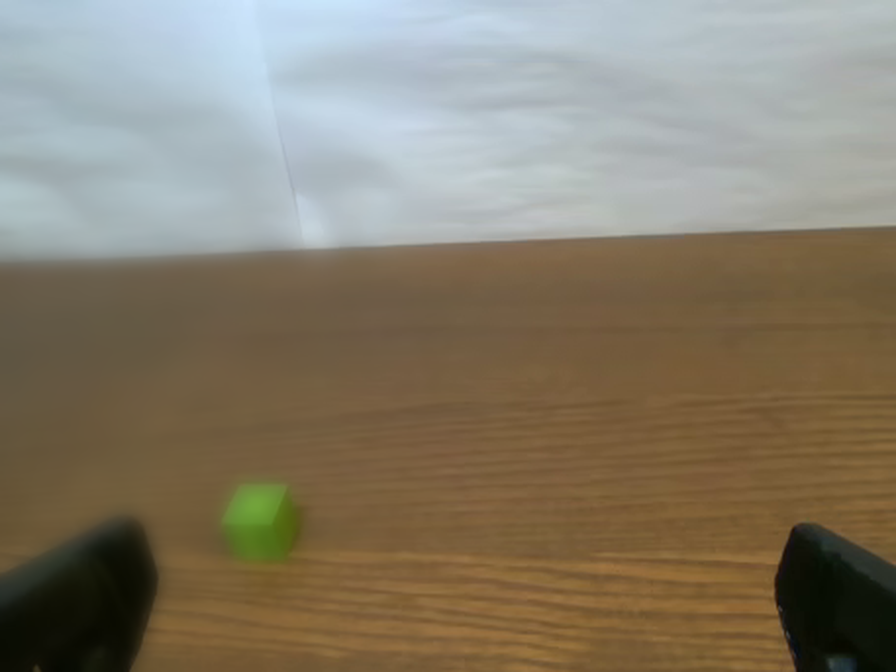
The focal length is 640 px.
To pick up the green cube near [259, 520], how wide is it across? 3.7cm
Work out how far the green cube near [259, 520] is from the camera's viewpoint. 30.8cm
